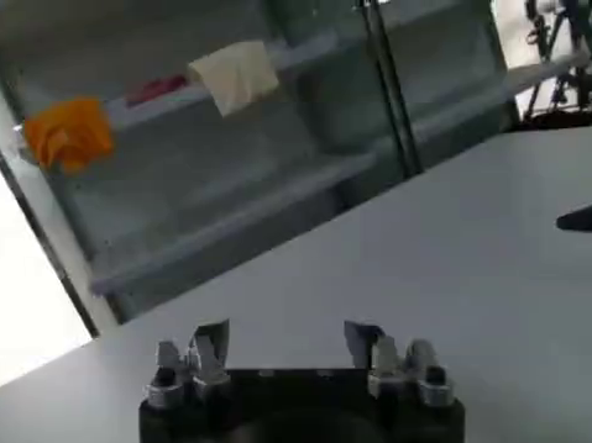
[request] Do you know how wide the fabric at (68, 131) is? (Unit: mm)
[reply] Maybe 181 mm.
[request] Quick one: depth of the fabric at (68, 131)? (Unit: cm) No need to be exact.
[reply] The fabric at (68, 131) sits about 95 cm away.
